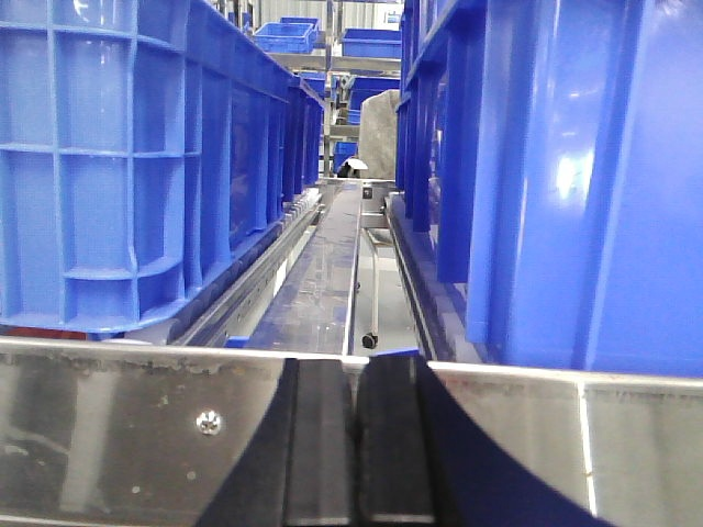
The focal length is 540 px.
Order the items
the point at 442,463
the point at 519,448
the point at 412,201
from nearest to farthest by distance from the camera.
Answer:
the point at 442,463 < the point at 519,448 < the point at 412,201

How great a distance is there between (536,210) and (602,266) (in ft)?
0.101

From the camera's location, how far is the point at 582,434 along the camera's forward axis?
0.615 ft

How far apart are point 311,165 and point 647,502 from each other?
30.34 inches

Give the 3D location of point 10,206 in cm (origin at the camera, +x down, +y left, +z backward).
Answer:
(-1.8, 14.9, -23.9)

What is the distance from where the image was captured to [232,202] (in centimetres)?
40.3

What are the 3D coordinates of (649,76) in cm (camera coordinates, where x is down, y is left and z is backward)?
(-5.8, -10.1, -18.4)

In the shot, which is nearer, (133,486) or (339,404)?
(339,404)

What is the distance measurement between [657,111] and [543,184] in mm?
44

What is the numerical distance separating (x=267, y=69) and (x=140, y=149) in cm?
23.8

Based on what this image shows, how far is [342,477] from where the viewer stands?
76 millimetres

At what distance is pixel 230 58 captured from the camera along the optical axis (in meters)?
0.342

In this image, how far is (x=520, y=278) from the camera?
207 mm

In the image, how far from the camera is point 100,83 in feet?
0.752

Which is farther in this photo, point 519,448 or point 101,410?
point 519,448

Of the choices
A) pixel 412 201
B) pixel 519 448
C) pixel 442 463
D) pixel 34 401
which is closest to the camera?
pixel 442 463

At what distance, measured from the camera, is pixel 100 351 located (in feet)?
0.623

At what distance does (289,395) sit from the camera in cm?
9.5

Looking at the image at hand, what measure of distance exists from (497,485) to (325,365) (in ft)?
0.140

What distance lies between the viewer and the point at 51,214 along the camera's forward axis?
24.1 cm

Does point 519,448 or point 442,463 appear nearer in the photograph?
point 442,463

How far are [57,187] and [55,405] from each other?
0.355 feet

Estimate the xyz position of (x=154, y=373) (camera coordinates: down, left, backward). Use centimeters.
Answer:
(4.2, 6.5, -18.2)
